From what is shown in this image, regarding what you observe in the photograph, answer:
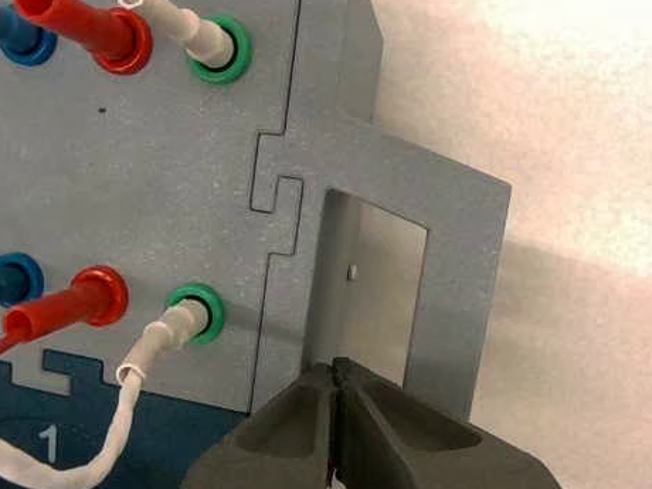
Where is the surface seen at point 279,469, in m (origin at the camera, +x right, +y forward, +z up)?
(-0.006, 0.080, -0.031)

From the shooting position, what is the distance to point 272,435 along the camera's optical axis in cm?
9.2

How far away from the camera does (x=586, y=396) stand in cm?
20.6

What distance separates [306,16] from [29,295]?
0.088 meters

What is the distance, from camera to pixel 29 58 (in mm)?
131

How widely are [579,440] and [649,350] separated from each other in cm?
3.8

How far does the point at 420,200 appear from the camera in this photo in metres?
0.125

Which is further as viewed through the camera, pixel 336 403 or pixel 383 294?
pixel 383 294

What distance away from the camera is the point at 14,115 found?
5.34 inches

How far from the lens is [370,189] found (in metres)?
0.126

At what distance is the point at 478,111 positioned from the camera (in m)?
0.203

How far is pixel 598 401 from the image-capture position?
206 mm

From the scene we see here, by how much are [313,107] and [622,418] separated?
6.17 inches

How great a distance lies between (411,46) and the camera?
0.204m

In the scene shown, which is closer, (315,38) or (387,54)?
(315,38)

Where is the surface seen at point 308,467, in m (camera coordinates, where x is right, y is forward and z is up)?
(-0.003, 0.083, -0.031)

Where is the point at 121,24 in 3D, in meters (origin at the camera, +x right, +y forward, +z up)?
(-0.041, 0.121, 0.044)

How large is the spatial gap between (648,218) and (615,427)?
71 millimetres

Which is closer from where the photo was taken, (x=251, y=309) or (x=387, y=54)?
(x=251, y=309)

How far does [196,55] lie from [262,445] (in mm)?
74

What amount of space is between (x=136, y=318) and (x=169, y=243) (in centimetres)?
2.0
